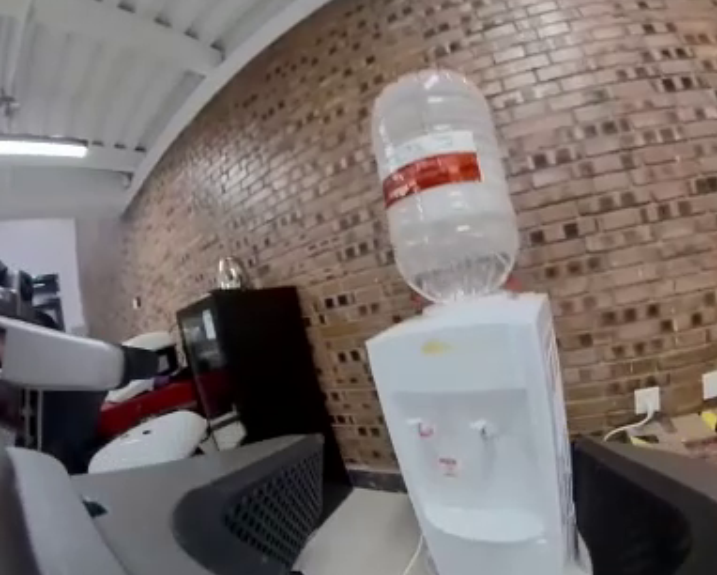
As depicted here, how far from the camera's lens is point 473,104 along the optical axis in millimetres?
430

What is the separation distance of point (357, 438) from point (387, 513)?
0.364m

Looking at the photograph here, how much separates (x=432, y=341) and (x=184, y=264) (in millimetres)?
2106

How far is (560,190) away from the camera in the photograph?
0.696m

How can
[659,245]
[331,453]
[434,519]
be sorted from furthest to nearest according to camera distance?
[331,453] → [659,245] → [434,519]

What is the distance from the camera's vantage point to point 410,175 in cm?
45.3

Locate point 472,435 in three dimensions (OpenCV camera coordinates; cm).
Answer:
(17.3, 24.3, 40.0)

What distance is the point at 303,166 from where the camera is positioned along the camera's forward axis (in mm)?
1279

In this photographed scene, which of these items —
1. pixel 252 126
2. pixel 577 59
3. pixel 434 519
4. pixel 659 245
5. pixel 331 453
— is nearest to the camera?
pixel 434 519

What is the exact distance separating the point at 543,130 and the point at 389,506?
5.266 ft

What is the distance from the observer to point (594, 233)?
25.46 inches

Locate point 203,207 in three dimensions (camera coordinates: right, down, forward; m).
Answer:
(-1.005, -0.499, 1.797)

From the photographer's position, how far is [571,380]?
71.4 cm

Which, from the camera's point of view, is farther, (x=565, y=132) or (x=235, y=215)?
(x=235, y=215)

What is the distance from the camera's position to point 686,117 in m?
0.415

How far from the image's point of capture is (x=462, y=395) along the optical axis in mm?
389

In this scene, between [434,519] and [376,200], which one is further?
[376,200]

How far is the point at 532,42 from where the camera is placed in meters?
0.679

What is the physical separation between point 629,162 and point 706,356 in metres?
0.689

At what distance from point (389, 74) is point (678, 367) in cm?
151.4

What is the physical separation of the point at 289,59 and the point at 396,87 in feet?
4.140

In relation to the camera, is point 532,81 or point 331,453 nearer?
point 532,81

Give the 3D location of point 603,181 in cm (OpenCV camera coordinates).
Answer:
(71.1, -34.2, 61.3)
